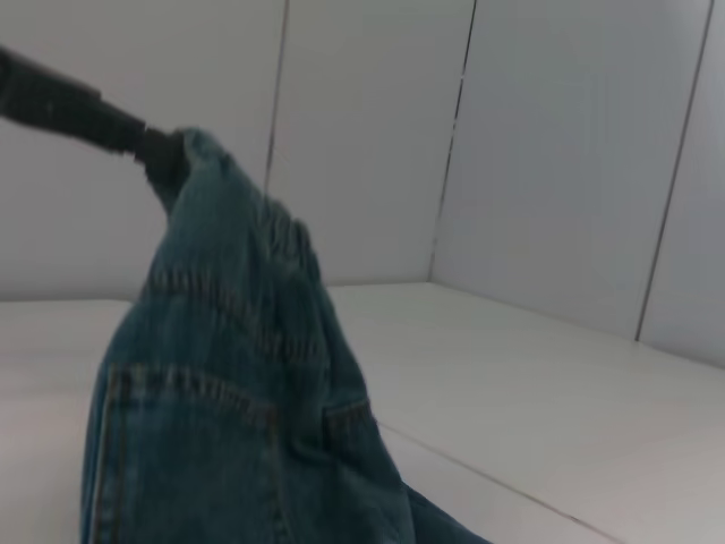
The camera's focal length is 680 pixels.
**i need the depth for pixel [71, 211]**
0.738 meters

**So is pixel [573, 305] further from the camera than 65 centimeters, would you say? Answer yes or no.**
Yes

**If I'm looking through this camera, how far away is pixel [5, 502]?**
0.348 meters

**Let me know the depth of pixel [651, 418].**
0.639 meters

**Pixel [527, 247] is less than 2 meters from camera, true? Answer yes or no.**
Yes

